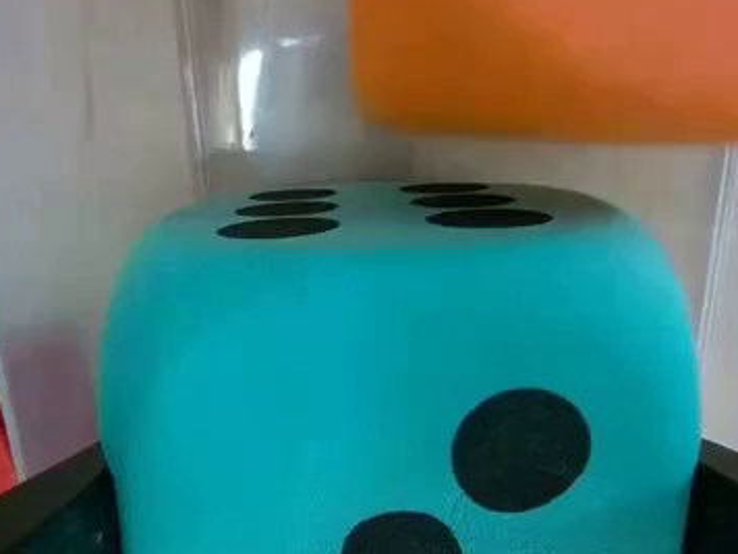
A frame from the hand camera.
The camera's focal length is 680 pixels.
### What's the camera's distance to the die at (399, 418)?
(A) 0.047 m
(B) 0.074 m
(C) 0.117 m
B

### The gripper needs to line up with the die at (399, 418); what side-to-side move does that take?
Left 0.004 m.

